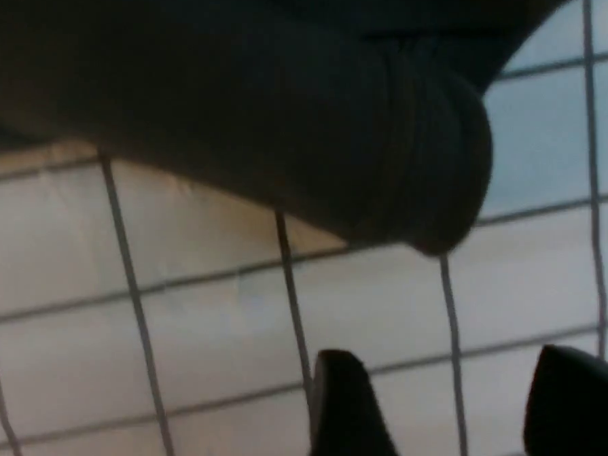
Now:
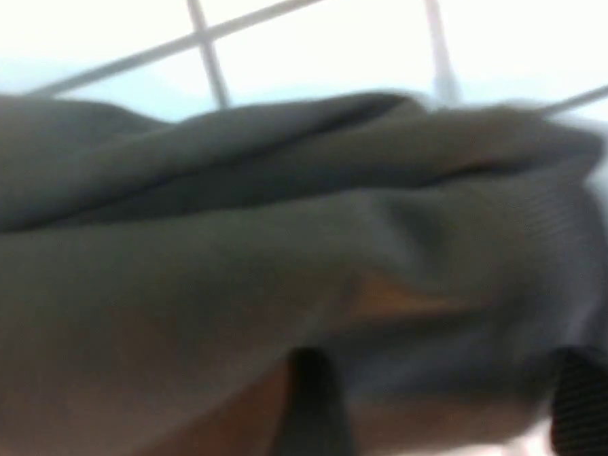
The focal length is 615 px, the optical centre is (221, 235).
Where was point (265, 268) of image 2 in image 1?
out of view
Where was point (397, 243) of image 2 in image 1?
out of view
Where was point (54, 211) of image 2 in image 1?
out of view
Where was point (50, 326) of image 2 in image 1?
out of view
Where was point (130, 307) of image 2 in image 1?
out of view
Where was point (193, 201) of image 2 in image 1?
out of view
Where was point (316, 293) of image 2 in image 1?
out of view
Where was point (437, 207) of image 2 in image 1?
out of view
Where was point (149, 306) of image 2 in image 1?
out of view
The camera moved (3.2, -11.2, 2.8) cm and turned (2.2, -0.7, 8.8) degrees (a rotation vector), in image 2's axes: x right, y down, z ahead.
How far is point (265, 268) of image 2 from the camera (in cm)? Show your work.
In image 1: out of view, so can't triangulate
Depth by eye ≈ 13.1 cm
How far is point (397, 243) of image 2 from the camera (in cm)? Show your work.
In image 1: out of view, so can't triangulate
Depth by eye ≈ 13.2 cm
